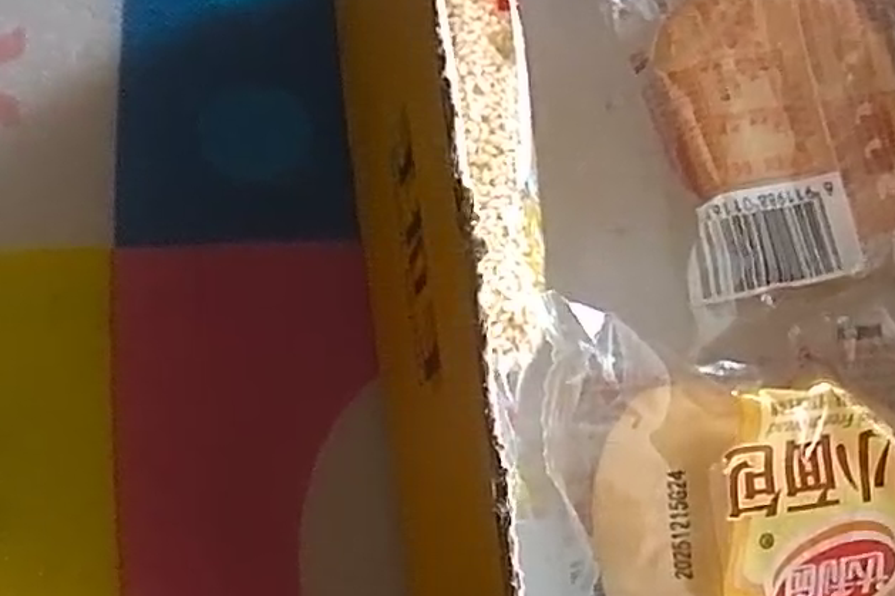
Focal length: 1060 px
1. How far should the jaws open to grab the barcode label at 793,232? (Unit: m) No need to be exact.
Approx. 0.02 meters.
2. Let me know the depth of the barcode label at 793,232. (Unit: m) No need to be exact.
Approx. 0.21 meters.
